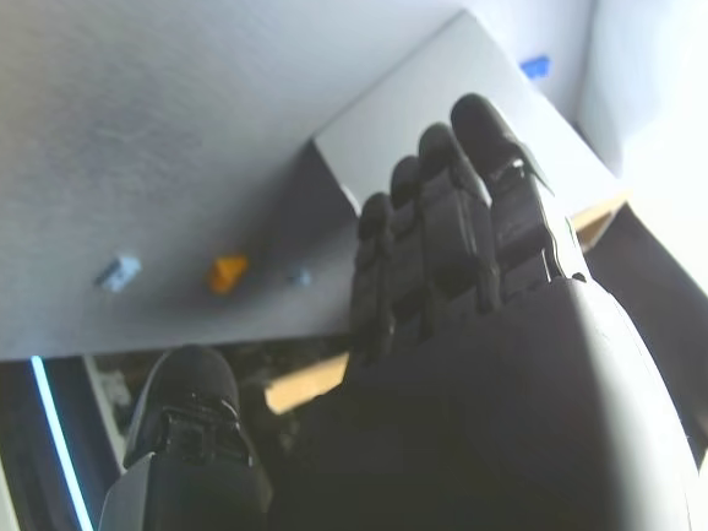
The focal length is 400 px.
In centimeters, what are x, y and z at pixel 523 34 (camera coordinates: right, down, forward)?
(14.0, -19.0, 32.6)

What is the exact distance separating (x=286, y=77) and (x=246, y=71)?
2.6 cm

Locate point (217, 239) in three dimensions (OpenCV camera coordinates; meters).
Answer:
(-0.123, -0.023, 0.376)

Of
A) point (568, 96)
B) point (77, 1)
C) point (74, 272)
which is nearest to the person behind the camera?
point (77, 1)

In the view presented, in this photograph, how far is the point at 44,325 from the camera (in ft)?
1.200

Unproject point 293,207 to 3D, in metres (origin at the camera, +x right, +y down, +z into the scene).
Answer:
(-0.057, -0.054, 0.387)

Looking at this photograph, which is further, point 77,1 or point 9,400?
point 9,400

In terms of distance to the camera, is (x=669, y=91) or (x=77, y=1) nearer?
(x=77, y=1)

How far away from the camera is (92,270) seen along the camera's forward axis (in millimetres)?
334

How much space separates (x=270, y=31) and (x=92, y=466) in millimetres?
636

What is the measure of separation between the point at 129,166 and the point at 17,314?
0.179 m

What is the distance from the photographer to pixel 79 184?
0.844ft

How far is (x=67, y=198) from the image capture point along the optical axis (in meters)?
0.263

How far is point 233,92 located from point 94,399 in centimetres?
61.2

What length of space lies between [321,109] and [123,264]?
0.197m

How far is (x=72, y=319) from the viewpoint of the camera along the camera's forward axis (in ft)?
1.239

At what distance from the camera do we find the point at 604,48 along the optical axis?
0.366 meters

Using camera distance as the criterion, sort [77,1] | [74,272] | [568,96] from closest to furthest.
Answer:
[77,1], [74,272], [568,96]

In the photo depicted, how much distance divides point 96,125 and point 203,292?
0.245 metres

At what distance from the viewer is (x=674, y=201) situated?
428mm

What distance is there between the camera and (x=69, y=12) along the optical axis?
0.178m

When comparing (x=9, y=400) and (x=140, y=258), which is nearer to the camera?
(x=140, y=258)

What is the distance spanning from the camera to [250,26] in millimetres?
219
